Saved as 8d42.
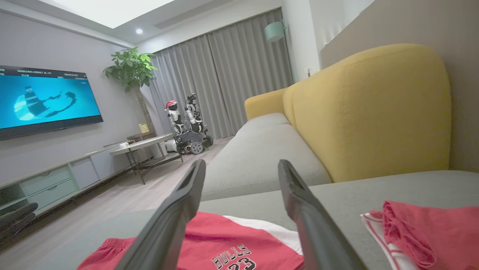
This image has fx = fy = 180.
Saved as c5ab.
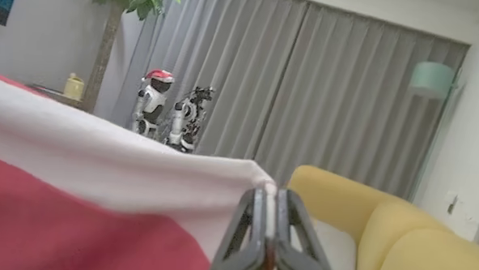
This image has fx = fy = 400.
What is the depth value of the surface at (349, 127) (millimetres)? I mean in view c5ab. 3507
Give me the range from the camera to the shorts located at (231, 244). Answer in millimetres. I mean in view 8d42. 307
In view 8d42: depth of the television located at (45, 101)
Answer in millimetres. 2028
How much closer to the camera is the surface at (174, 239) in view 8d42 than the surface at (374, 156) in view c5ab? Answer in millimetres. 3347
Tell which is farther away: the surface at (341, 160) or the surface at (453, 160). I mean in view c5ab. surface at (341, 160)
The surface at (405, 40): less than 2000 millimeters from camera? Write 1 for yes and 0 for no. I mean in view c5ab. 0
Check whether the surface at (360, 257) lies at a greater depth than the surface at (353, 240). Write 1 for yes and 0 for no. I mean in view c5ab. 0
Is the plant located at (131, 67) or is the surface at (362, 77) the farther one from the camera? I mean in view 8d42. plant located at (131, 67)
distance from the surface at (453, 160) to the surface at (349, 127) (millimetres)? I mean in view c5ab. 1276
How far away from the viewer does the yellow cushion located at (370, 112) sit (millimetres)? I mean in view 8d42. 493
